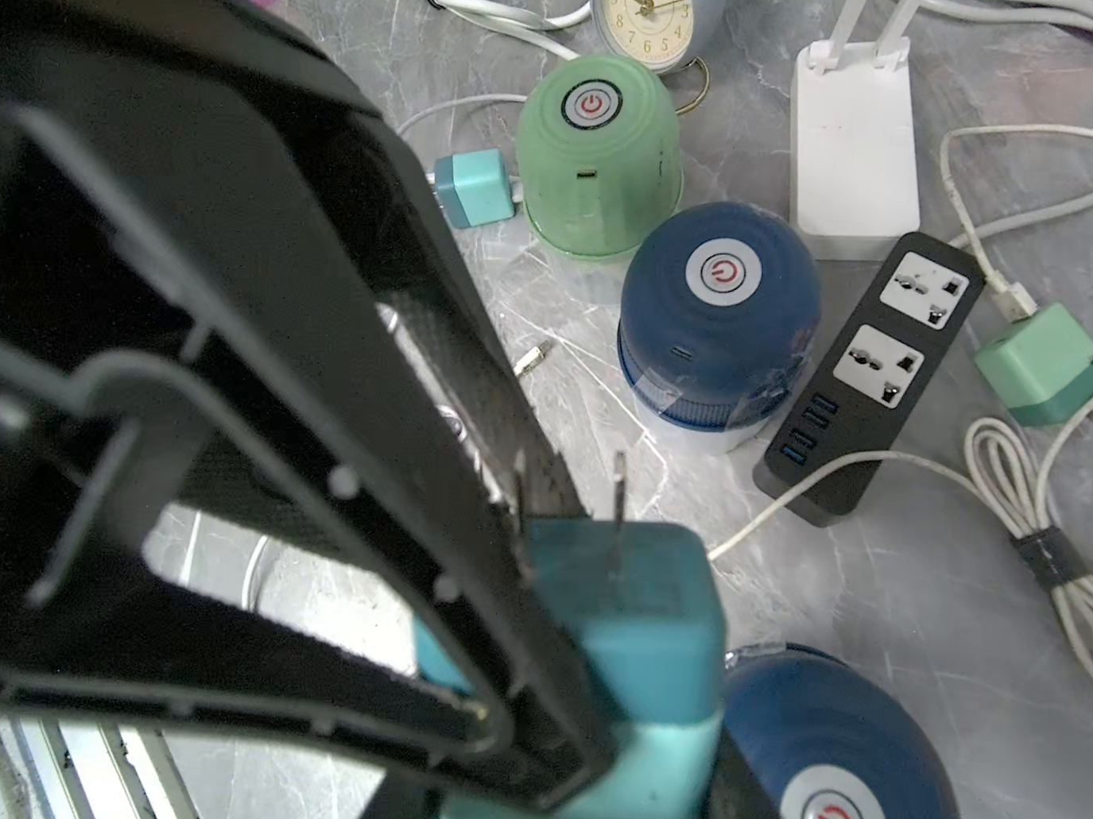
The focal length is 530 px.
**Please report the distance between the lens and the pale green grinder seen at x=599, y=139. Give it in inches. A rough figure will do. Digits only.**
10

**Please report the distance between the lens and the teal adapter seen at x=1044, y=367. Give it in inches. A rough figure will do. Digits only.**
10

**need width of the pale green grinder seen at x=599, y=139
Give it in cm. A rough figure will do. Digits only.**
8

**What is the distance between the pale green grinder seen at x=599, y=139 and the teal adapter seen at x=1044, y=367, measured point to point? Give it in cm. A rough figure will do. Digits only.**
24

